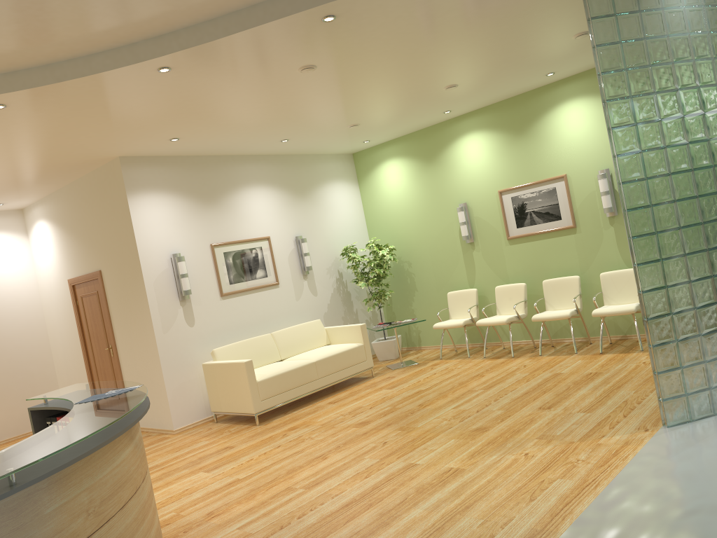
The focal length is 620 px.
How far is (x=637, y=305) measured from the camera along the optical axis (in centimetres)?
704

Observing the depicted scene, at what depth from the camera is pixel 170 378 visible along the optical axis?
292 inches

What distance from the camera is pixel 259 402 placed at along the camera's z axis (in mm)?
7034

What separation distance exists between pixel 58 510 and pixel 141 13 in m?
3.14

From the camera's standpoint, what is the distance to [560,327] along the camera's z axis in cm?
831

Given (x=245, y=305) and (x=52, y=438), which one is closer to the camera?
(x=52, y=438)

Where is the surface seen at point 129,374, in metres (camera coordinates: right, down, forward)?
(-2.93, 1.35, 7.93)

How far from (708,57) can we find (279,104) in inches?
153

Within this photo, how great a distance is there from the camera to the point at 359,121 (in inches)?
314

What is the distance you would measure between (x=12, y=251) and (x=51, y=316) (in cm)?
114

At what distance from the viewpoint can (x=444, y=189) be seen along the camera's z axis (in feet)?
30.2

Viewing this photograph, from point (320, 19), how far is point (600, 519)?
365 cm

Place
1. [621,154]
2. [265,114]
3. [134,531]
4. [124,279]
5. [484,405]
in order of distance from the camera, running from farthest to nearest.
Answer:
[124,279] > [265,114] > [484,405] > [621,154] > [134,531]

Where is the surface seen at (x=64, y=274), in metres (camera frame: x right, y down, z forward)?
(-4.16, 0.07, 8.80)

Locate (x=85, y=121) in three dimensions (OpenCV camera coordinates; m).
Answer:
(-2.52, -1.36, 5.71)

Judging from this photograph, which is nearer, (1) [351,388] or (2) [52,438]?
(2) [52,438]

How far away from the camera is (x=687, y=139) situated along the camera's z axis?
4.56m

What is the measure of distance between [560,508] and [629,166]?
7.99 ft

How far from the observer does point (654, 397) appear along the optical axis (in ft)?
17.2

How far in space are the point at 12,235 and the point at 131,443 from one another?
7.57 m

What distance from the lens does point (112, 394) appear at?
360 centimetres

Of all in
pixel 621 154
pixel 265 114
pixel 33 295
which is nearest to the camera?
pixel 621 154
